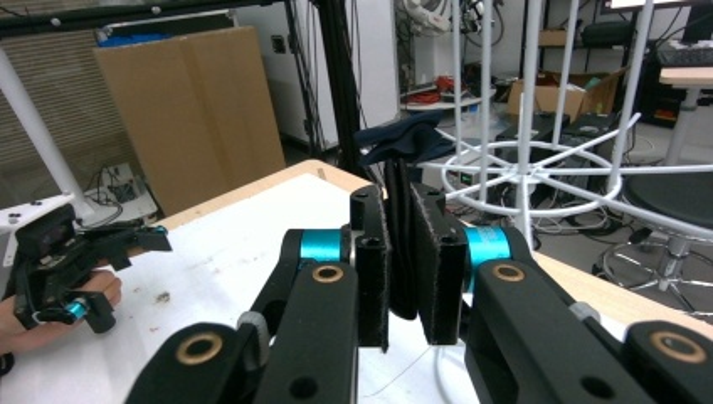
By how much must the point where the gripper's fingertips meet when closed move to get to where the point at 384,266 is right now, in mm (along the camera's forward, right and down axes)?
(-31, -3, 8)

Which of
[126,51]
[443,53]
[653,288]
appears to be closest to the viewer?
[653,288]

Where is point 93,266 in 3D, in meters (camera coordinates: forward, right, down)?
(0.396, -0.288, 0.072)

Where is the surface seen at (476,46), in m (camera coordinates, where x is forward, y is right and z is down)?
(3.287, 1.081, -1.396)

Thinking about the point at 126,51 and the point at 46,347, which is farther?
the point at 126,51

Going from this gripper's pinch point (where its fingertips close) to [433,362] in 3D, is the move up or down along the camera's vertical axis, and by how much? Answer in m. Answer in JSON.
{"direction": "down", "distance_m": 0.148}

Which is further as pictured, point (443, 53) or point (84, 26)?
point (443, 53)

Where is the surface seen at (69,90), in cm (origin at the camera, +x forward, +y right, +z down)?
(242.9, -192.5, -74.3)

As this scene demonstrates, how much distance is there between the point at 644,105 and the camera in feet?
7.810

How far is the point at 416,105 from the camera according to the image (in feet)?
9.645

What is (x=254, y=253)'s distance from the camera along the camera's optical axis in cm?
54.2

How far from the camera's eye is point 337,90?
1.473 metres

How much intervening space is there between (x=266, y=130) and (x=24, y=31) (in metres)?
1.253

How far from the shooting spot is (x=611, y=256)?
1.384 metres

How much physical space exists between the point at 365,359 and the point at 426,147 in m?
0.238

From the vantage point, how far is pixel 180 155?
6.214 ft

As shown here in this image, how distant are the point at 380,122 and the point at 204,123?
4.073 ft

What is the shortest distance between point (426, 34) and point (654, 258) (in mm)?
2167

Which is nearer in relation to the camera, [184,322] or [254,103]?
[184,322]

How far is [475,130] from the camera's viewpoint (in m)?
2.612

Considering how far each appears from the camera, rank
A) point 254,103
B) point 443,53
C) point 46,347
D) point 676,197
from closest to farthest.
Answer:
point 46,347 < point 676,197 < point 254,103 < point 443,53

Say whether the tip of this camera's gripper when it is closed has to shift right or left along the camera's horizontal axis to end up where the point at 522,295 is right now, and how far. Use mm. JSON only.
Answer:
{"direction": "right", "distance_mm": 20}

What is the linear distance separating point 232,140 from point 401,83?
1.554 meters

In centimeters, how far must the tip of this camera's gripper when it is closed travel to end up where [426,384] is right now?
27.5

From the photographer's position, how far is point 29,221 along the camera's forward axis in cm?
34.4

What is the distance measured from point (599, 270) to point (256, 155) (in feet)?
5.780

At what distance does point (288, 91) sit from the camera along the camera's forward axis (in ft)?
7.773
